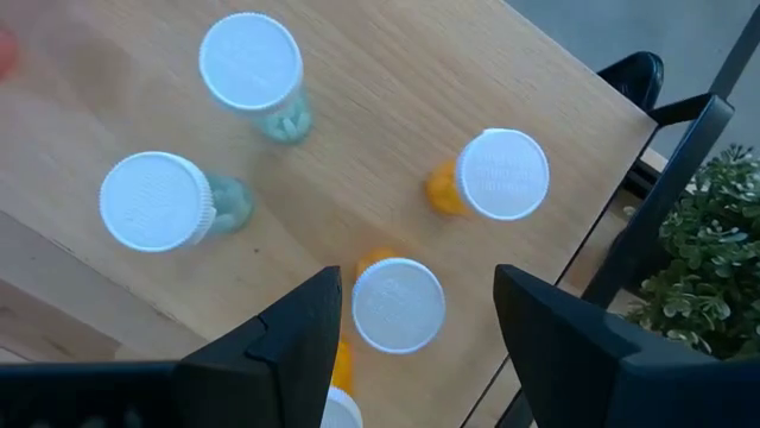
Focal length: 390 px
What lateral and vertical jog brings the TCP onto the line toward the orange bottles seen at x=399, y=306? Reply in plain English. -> Before approaching the orange bottles seen at x=399, y=306, the arm must first move 0.7 centimeters left and 0.6 centimeters down.
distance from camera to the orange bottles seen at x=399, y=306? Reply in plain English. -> The orange bottles seen at x=399, y=306 sits 10.8 centimeters from the camera.
